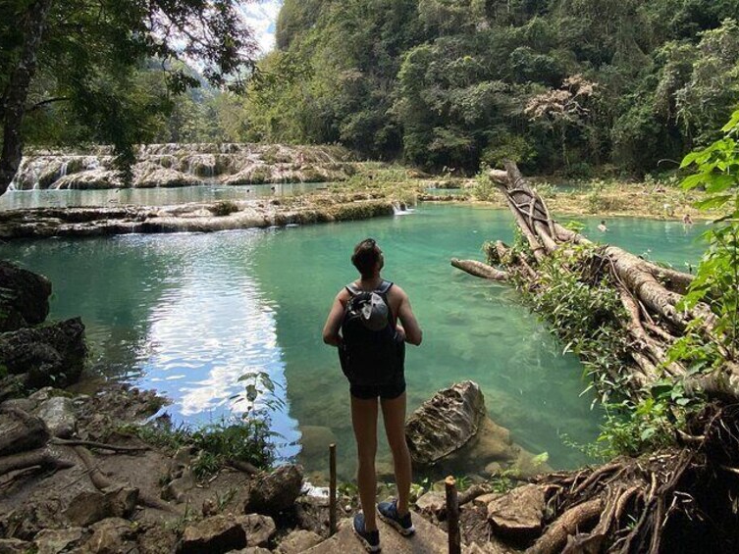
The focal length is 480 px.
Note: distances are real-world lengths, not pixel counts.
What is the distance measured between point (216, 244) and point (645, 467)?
1401cm

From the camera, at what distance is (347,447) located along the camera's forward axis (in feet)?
14.1

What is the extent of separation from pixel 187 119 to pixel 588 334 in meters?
59.2

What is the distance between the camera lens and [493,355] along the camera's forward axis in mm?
6301

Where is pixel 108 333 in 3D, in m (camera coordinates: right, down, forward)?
(-3.95, 0.86, 7.25)

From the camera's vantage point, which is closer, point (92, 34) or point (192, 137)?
point (92, 34)

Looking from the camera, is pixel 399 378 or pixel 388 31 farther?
pixel 388 31

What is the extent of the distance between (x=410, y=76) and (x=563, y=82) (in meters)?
11.4

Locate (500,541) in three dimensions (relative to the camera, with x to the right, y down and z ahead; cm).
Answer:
(72, 146, 262)

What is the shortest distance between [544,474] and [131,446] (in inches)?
123

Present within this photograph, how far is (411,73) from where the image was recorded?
121 feet

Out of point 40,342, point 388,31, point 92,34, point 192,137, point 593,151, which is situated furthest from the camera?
point 192,137

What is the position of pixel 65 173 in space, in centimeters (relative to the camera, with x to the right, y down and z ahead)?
(-1957, -669, 3085)

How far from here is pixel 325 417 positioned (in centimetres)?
484

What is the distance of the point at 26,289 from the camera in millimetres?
6751

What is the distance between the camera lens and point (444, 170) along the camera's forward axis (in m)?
36.2

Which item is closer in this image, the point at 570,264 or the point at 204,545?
the point at 204,545

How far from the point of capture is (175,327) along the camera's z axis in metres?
7.44

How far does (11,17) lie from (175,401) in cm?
540

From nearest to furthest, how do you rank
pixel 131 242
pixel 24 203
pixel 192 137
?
pixel 131 242, pixel 24 203, pixel 192 137

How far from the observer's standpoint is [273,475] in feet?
9.97

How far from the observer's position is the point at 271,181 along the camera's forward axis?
114 feet

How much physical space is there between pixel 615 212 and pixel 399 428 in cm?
1880
